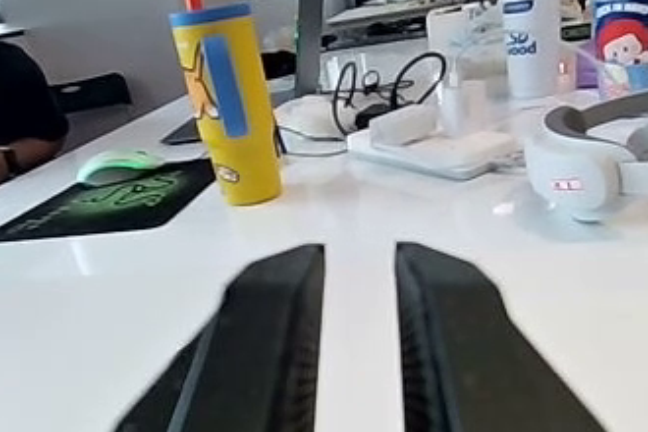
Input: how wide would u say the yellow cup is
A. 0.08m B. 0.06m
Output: A
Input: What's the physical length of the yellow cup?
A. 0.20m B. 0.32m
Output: A
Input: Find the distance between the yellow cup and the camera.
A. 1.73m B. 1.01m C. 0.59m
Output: C
